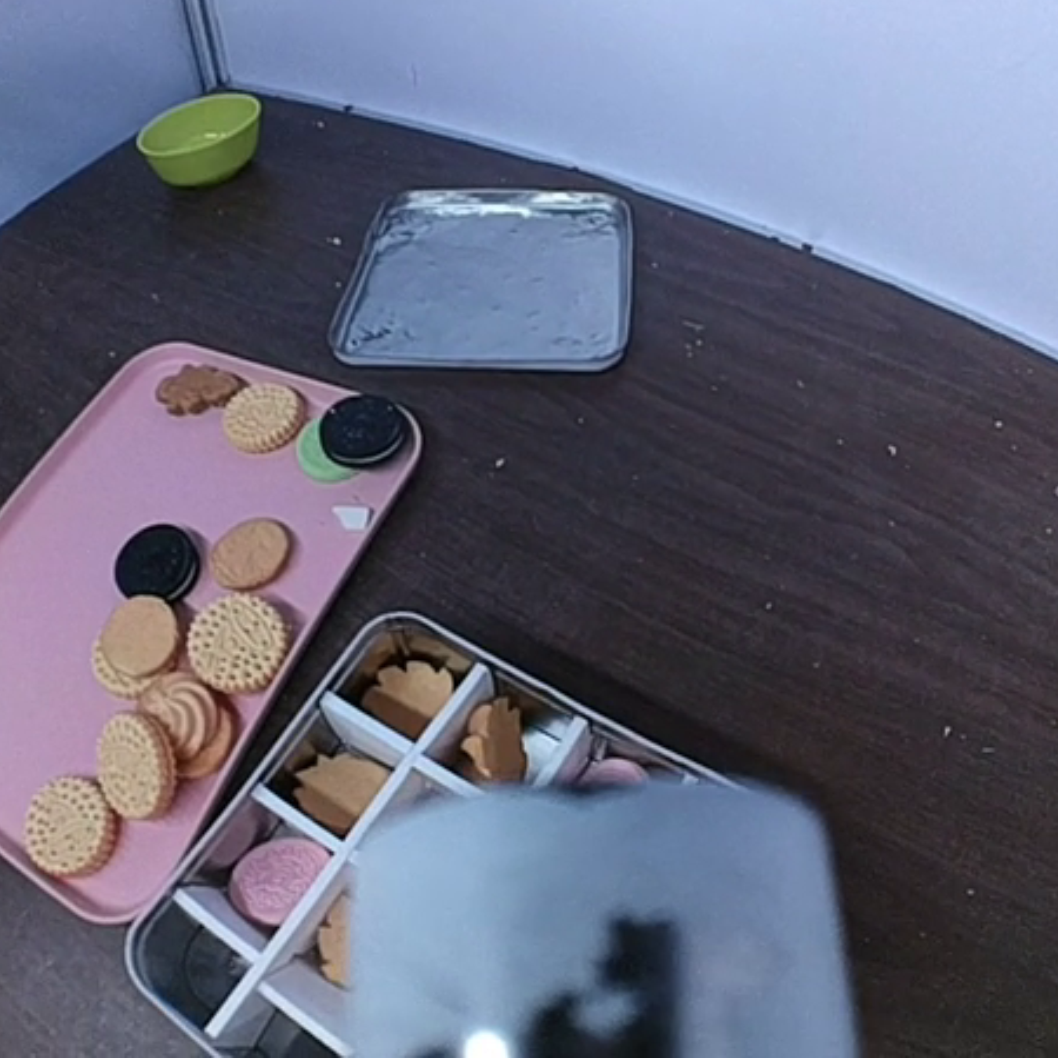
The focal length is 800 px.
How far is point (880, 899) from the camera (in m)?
0.29
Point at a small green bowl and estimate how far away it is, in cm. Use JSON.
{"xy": [191, 153], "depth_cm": 55.4}
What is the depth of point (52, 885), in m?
0.26
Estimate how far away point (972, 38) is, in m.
0.41
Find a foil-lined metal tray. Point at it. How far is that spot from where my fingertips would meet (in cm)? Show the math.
Where the fingertips would meet: at (600, 915), depth ≈ 9.2 cm
Foil-lined metal tray: at (473, 280), depth ≈ 51.8 cm
Forward = object depth − fingertip depth = 51.8 − 9.2 = 42.6 cm
Right of the fingertips ≈ -7.8 cm
Down from the fingertips ≈ -19.3 cm
Straight-line distance = √(forward² + right² + down²) = √(42.6² + (-7.8)² + (-19.3)²) = 47.4 cm
